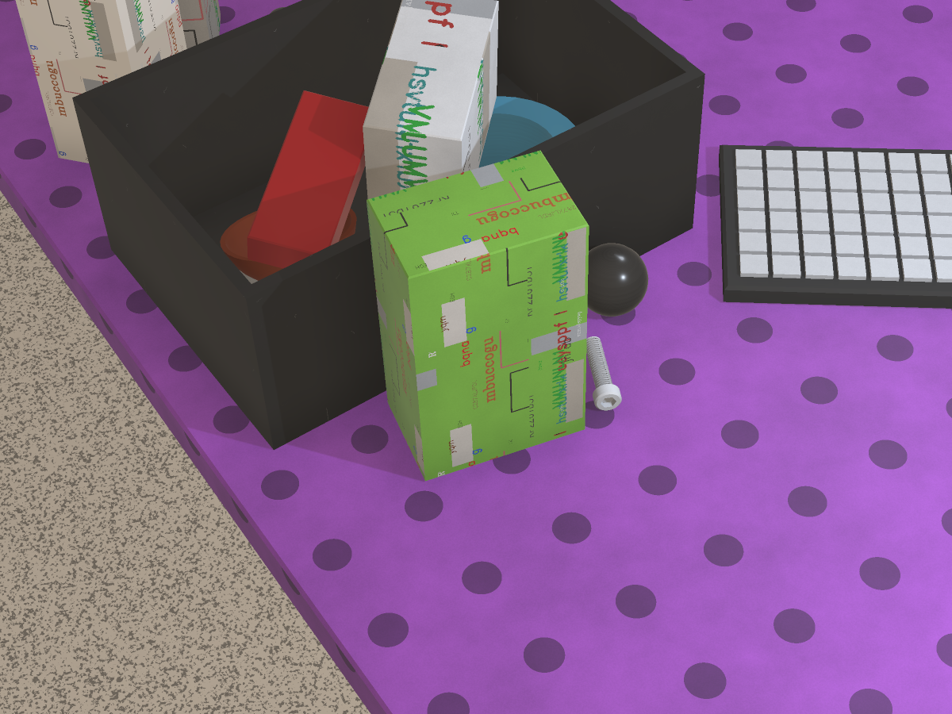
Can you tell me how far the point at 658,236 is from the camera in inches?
42.09

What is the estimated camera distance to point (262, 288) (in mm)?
893

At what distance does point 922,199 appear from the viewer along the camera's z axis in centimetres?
107.6

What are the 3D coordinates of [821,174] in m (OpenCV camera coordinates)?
(0.214, -0.113, 1.090)

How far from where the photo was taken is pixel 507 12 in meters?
1.146

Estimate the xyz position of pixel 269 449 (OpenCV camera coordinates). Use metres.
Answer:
(-0.115, 0.051, 0.977)

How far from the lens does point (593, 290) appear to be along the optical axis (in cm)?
101.1

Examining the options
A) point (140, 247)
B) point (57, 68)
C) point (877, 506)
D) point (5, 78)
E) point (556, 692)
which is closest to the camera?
point (556, 692)

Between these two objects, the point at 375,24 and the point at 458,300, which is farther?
the point at 375,24

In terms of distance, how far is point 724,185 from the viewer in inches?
42.95

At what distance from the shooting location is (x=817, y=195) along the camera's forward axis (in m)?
1.077

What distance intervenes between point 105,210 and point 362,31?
0.194m

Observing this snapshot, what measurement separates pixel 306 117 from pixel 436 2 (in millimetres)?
102

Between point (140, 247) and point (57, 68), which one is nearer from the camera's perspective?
point (140, 247)

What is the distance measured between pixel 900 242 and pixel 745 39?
0.765ft

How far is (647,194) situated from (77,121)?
14.52 inches

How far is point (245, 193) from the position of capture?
1116 millimetres
